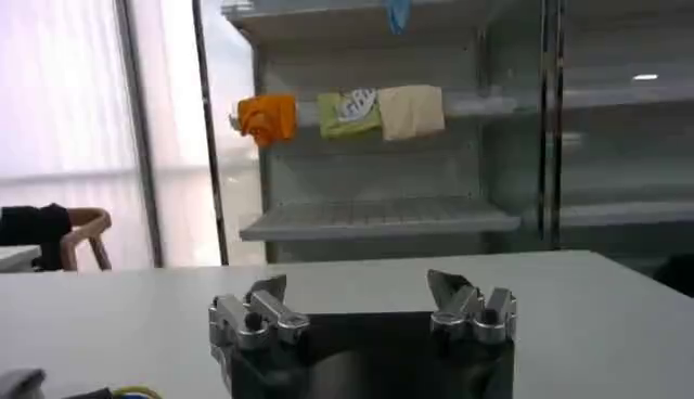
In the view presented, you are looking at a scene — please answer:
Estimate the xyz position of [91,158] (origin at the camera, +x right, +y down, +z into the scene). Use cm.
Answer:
(-136.3, -24.9, 186.6)

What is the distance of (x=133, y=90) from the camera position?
5.801ft

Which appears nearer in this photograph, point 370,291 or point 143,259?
point 370,291

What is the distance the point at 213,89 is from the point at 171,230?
42.35 inches

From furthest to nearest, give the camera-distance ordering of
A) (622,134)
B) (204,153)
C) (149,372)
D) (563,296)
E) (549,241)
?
(204,153), (622,134), (549,241), (563,296), (149,372)

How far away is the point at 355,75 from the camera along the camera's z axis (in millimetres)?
1482

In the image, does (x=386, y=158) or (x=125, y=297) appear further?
(x=386, y=158)

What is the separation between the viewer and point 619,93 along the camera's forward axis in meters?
1.073

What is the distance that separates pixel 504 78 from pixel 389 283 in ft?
3.285

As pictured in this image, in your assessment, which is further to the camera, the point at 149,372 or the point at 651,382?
the point at 149,372

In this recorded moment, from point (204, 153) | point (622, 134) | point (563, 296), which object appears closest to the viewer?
point (563, 296)

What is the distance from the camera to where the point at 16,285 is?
0.603m

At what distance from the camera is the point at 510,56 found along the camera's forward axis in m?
1.164

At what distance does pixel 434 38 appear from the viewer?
142.9 cm

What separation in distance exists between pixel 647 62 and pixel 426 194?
3.038ft

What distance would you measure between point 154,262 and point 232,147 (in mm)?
1064

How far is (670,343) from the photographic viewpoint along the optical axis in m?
0.333

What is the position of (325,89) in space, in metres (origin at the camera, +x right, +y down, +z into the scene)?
(-0.106, -0.488, 1.500)

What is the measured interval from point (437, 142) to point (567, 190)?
544 mm

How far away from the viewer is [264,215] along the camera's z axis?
141.1 centimetres

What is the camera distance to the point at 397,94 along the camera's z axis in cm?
110.1

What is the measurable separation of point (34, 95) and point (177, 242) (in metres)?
1.044

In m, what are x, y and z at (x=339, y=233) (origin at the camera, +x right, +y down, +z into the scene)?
(-0.036, 0.087, 1.150)
